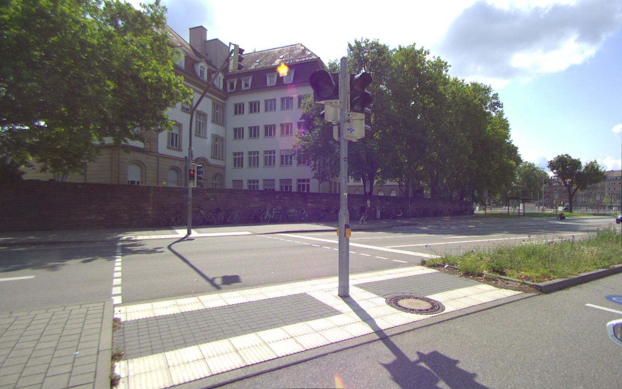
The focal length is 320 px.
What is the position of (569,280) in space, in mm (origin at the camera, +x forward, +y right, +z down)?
(5775, 4627, 1455)

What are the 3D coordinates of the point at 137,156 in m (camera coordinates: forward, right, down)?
(30.07, -16.59, -3.66)

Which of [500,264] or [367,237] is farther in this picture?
[367,237]

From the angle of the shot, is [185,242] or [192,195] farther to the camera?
[192,195]

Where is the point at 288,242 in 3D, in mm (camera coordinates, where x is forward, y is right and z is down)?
(11433, -900, 1560)

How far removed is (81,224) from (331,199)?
17.4 meters

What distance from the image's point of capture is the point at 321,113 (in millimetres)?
4888

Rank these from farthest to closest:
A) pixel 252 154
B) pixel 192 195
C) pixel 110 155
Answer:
pixel 252 154, pixel 110 155, pixel 192 195

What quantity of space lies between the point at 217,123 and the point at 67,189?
2669 centimetres

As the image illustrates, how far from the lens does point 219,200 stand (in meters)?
20.8

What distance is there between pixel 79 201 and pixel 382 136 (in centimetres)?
2101

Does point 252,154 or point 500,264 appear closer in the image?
point 500,264

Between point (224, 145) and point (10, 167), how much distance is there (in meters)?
28.1

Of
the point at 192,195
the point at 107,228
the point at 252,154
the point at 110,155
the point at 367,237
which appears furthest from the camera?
the point at 252,154

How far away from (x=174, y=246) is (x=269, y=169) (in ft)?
96.8

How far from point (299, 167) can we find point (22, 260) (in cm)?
3118

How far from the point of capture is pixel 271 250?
9.29 metres

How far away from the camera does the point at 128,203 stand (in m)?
17.5

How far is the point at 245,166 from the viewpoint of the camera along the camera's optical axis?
1604 inches

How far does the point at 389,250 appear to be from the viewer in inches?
367

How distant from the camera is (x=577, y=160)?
5889 cm

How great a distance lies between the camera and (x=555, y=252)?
7.04m

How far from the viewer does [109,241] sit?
38.3ft
